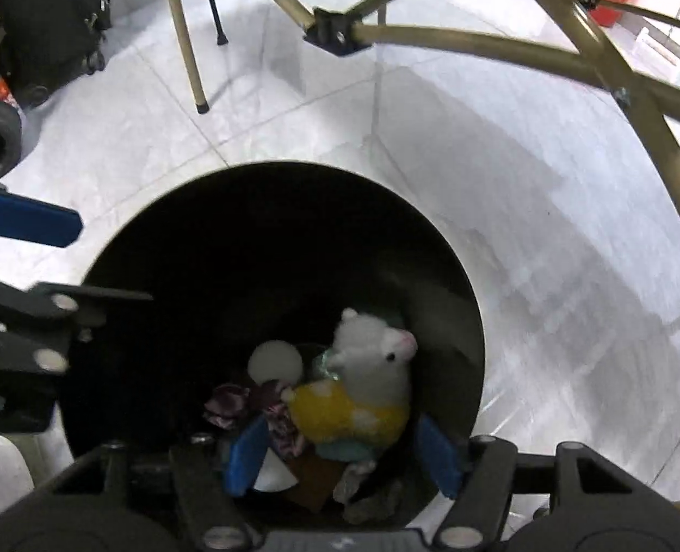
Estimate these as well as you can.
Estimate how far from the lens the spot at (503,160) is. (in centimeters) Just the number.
61.2
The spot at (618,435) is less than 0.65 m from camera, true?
yep
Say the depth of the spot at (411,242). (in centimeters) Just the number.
23.7
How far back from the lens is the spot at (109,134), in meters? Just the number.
0.678
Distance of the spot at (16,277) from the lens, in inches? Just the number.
20.7
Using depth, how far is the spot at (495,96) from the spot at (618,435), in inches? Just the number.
25.1
